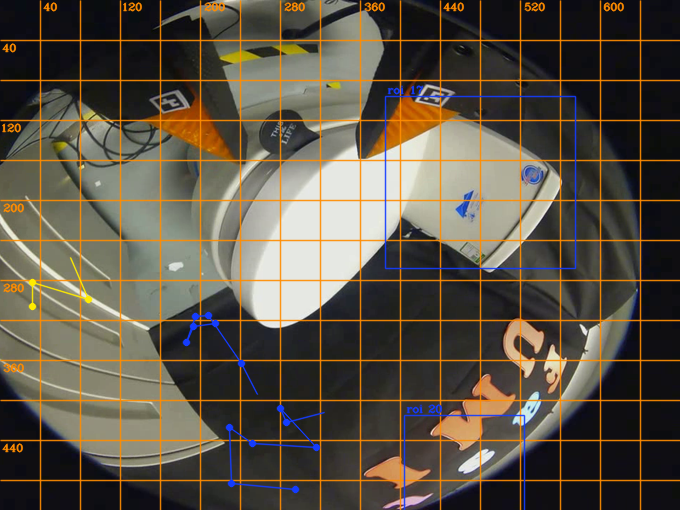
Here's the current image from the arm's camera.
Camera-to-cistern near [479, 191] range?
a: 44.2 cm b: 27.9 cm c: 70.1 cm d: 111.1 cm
a
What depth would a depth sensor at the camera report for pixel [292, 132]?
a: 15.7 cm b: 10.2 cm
a
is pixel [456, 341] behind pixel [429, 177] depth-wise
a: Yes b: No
a
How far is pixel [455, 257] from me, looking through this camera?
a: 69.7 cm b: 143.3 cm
b
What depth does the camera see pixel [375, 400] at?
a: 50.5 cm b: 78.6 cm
b
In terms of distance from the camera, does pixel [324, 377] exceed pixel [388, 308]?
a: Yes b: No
b
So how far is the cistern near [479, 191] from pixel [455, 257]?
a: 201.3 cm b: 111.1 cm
b
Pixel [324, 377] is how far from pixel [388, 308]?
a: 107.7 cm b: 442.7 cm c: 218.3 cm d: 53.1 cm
d
